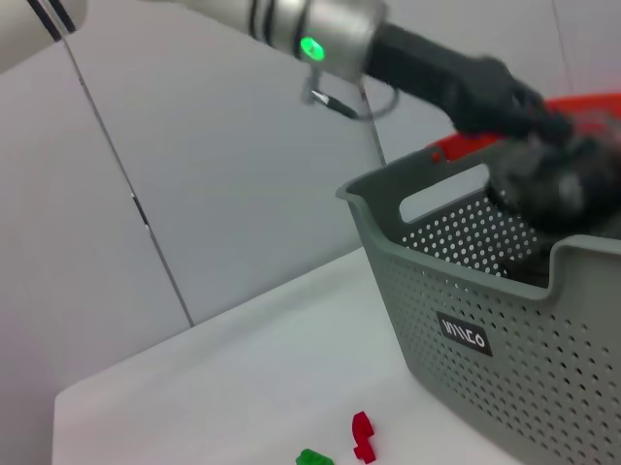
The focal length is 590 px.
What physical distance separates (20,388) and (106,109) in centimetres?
40.2

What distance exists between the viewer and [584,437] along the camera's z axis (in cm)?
34.1

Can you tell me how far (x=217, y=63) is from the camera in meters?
0.85

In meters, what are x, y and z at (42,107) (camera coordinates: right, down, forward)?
(-0.361, -0.168, 0.779)

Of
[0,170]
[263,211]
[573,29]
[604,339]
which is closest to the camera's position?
[604,339]

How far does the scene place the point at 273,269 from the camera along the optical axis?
3.055 feet

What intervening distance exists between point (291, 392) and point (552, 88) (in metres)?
0.42

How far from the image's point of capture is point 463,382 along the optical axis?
447 millimetres

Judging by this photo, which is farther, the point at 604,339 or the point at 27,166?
the point at 27,166

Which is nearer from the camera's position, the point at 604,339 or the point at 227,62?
the point at 604,339

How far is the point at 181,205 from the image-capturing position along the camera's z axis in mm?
863

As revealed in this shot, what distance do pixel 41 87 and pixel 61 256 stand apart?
22.5 centimetres

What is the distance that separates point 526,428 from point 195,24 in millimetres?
684

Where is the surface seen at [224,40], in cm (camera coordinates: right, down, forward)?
(-13.2, -28.0, 84.9)

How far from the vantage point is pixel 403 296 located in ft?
1.58

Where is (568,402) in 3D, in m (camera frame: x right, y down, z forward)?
(0.144, 0.096, 0.340)

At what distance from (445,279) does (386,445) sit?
0.17 m

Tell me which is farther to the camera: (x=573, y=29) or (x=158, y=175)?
(x=158, y=175)

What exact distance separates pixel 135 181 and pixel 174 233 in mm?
93

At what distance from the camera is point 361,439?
0.49m

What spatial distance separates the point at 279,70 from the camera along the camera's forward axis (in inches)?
34.84

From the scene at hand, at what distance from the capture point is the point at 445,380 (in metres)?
0.48

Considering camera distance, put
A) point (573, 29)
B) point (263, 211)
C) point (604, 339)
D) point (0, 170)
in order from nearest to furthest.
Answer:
point (604, 339), point (573, 29), point (0, 170), point (263, 211)
